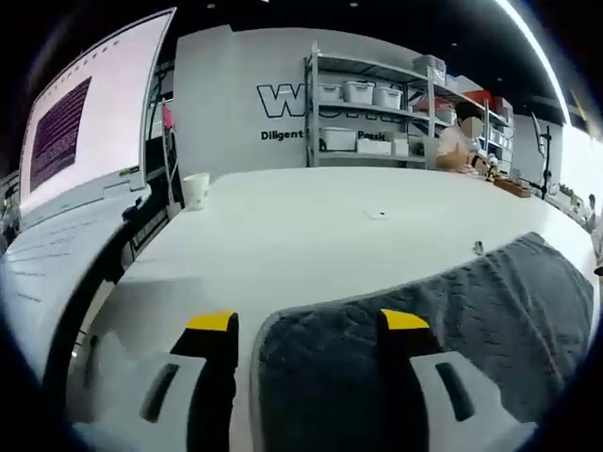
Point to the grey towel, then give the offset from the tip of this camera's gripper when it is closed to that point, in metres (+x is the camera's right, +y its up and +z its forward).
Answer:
(452, 311), offset (0.164, -0.042, 0.036)

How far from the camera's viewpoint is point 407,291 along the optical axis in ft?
0.65

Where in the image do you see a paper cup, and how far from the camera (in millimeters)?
(196, 188), 460 millimeters

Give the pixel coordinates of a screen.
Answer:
(75, 121)

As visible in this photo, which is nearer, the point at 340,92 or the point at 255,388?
the point at 255,388

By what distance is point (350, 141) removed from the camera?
242.5 cm

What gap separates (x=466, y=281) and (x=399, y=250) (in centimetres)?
11.9

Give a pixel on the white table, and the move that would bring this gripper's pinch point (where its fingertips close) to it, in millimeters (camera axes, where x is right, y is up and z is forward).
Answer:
(310, 217), offset (12, 70, 277)

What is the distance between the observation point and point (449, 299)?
175mm

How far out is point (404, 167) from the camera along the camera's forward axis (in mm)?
2767

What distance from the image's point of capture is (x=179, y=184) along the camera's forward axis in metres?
2.29

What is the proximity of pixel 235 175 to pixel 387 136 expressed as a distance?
111.33 inches

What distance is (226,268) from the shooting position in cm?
25.3

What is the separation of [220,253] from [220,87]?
3030 mm

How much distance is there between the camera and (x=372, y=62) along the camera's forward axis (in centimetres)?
169.3

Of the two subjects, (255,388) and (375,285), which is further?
(375,285)

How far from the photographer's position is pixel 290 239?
32.1 centimetres

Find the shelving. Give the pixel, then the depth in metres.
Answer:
[377, 104], 2.082 metres

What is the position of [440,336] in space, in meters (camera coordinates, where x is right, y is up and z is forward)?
(0.130, -0.105, 0.137)

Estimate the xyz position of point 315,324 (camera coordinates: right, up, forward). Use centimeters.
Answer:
(0.9, -9.1, 17.0)

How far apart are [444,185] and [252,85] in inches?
111.28
